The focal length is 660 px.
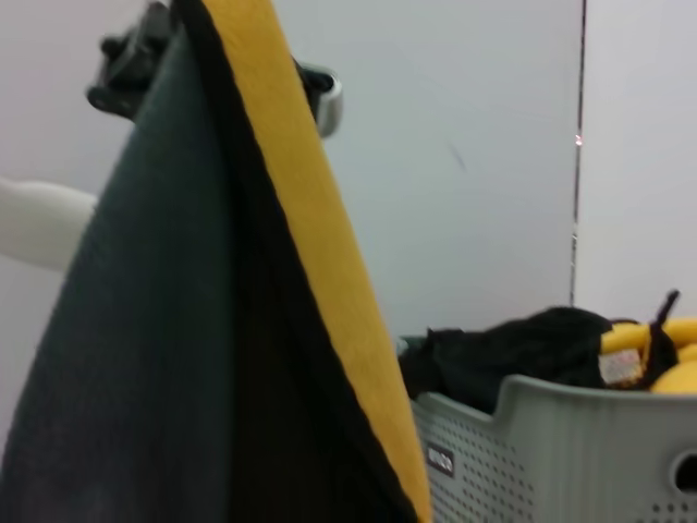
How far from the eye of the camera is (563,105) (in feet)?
2.827

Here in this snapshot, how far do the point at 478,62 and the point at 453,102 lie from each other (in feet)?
0.196

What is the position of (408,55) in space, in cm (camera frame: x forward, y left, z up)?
(81.5, -6.5, 25.7)

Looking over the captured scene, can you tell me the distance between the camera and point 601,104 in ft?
2.693

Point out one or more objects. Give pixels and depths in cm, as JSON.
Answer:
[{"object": "storage box", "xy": [566, 457], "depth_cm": 42.9}]

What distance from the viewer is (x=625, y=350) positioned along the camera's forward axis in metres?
0.517

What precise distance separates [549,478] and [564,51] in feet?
1.970

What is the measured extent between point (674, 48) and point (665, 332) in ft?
1.123

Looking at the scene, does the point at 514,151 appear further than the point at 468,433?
Yes

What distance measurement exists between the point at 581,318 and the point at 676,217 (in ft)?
0.499

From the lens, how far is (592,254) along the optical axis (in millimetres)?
838

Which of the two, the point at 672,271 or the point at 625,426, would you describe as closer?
the point at 625,426

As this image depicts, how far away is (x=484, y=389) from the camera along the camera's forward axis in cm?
52.7

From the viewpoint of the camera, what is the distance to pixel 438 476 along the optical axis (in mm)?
584

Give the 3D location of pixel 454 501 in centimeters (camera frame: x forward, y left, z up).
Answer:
(55.3, -8.2, -19.8)

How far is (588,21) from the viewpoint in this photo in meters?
0.828

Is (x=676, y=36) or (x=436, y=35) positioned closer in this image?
(x=676, y=36)

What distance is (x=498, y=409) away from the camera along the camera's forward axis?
48.5 cm
